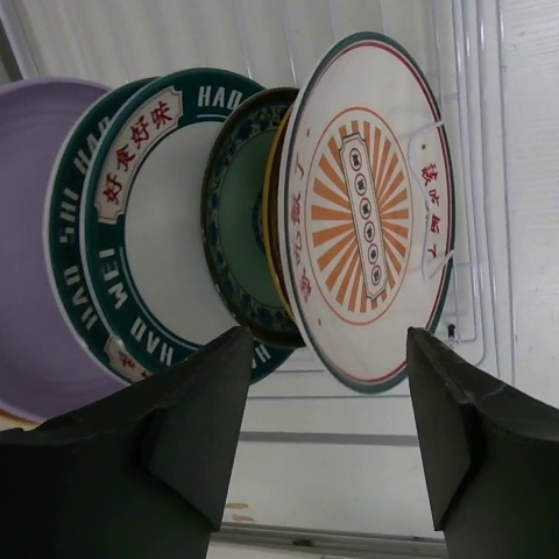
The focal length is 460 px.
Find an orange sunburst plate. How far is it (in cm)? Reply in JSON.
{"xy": [369, 210], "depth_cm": 24.0}
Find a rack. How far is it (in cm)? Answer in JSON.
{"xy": [480, 175], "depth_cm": 31.3}
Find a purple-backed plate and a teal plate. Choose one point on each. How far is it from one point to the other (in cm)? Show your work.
Purple-backed plate: pixel (14, 291), depth ≈ 23.8 cm
Teal plate: pixel (241, 216), depth ≈ 24.8 cm
Gap in the image plane ≈ 12.6 cm
Depth gap = 24.8 - 23.8 = 1.0 cm
Distance = sqrt(gap in the image plane^2 + depth gap^2) = sqrt(12.6^2 + 1.0^2) = 12.6 cm
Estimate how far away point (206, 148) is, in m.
0.25
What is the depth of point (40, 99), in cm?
23.7
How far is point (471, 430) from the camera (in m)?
0.07
